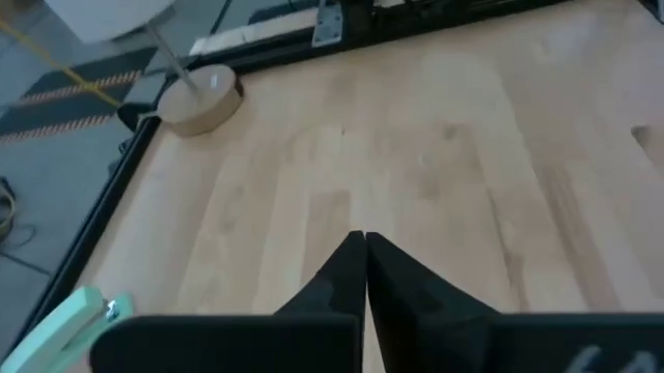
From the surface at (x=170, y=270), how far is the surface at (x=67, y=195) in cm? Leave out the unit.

221.3

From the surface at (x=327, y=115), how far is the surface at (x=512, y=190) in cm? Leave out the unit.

25.3

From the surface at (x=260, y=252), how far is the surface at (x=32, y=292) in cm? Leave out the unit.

199.6

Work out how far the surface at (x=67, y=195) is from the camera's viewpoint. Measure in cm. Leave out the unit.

204.8

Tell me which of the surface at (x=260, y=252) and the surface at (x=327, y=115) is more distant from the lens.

surface at (x=327, y=115)

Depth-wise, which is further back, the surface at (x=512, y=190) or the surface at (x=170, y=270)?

surface at (x=170, y=270)

